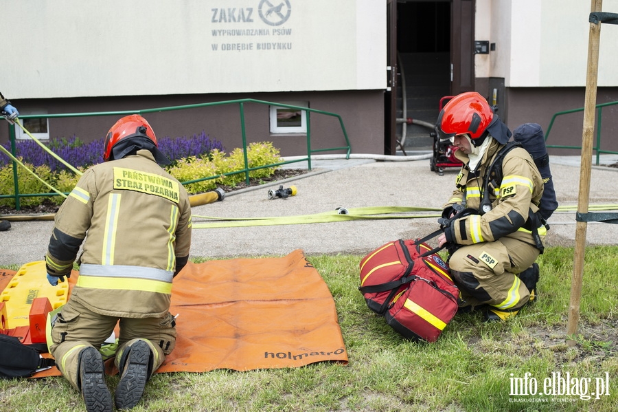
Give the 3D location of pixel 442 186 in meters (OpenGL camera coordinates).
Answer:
(1.95, 0.29, -9.45)

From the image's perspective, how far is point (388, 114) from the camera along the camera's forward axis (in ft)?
41.8

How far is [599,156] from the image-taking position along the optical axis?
11445mm

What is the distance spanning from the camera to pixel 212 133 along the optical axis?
12.2 metres

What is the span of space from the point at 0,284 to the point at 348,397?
10.3 feet

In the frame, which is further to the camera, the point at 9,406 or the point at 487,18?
the point at 487,18

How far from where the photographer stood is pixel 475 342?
13.6 feet

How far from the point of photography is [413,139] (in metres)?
15.1

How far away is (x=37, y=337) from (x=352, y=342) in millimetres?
1948

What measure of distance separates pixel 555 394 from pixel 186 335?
2310 millimetres

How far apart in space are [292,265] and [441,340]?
6.14 ft

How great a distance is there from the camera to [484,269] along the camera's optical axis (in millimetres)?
4188

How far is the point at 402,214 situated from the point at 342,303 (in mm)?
2962

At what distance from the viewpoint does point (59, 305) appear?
4.32 metres

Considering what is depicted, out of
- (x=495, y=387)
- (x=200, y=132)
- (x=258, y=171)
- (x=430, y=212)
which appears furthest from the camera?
(x=200, y=132)

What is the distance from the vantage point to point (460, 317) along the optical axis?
14.8 ft

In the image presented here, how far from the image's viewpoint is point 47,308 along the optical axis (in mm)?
4039

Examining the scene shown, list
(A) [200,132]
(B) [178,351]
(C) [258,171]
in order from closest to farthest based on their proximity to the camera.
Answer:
(B) [178,351], (C) [258,171], (A) [200,132]

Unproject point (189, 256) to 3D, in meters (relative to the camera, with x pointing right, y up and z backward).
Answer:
(-1.15, -0.48, -6.24)

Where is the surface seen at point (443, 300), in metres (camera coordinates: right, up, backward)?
(0.83, -0.59, -4.02)

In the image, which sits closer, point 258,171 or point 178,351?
point 178,351

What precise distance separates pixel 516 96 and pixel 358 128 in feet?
10.2

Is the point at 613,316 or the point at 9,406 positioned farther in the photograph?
the point at 613,316
